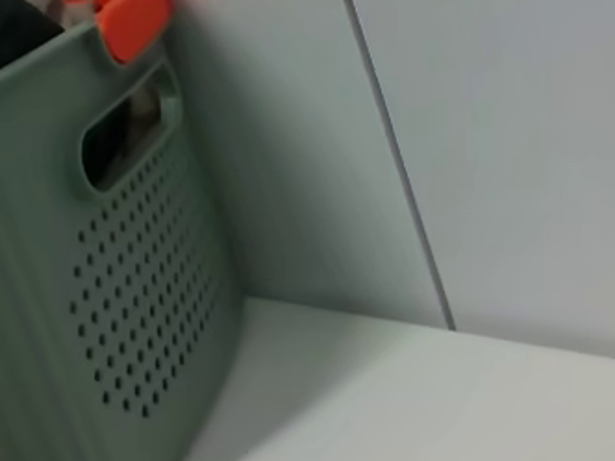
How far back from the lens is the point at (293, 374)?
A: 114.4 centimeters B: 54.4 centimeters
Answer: B: 54.4 centimeters
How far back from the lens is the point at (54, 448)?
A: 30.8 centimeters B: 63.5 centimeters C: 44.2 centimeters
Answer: C: 44.2 centimeters
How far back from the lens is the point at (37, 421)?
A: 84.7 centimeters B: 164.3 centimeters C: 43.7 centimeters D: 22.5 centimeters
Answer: C: 43.7 centimeters
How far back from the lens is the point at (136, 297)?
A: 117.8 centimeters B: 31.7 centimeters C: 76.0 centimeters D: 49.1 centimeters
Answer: D: 49.1 centimeters
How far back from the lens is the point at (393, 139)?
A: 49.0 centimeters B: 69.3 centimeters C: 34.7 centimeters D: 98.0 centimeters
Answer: A: 49.0 centimeters
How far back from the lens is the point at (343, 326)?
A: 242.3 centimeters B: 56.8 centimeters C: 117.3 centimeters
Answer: B: 56.8 centimeters
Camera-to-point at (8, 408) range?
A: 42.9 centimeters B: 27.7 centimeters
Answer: A: 42.9 centimeters
